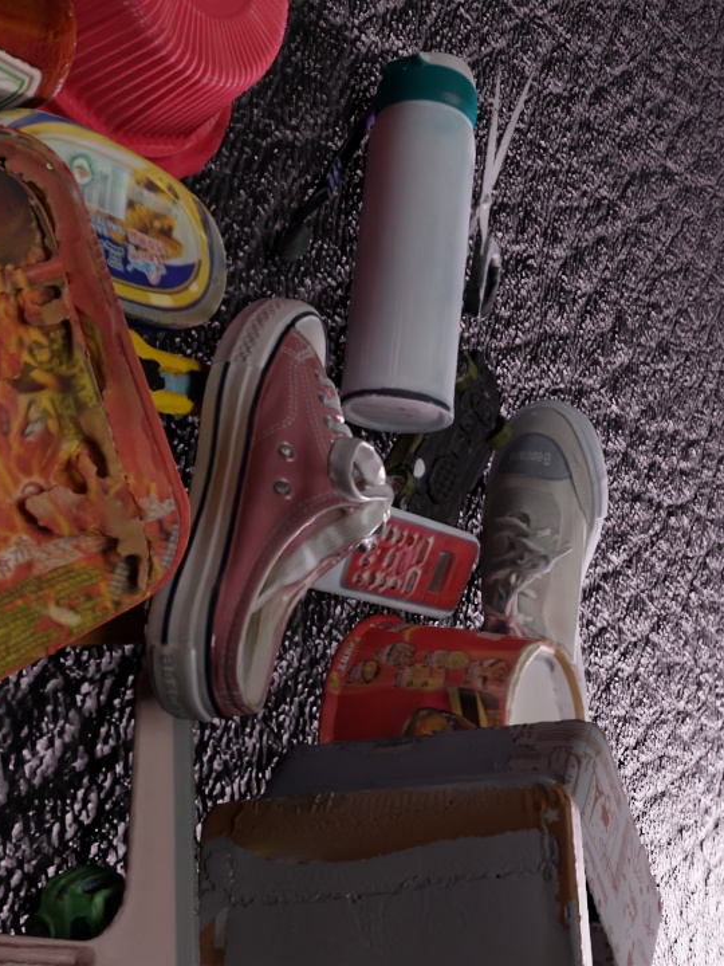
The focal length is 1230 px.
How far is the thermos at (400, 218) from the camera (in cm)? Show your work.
Edges: (429, 52), (395, 432)
Actual span across the line of sight ≈ 22.4 cm
Span in pixels = √((429 - 395)² + (432 - 52)²) = 382 px
Distance from the camera = focal length × actual span / span in pixels = 1230 × 22.4 / 382 = 72.1 cm
